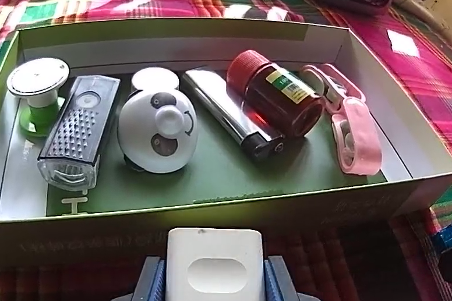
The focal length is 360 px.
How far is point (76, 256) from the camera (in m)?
0.14
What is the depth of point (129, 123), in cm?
17.2
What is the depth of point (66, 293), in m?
0.13
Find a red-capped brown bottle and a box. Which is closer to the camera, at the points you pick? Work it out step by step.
Red-capped brown bottle: at (268, 87), depth ≈ 19.5 cm
Box: at (19, 221), depth ≈ 11.2 cm
Depths: 11.2 < 19.5
Closer: box
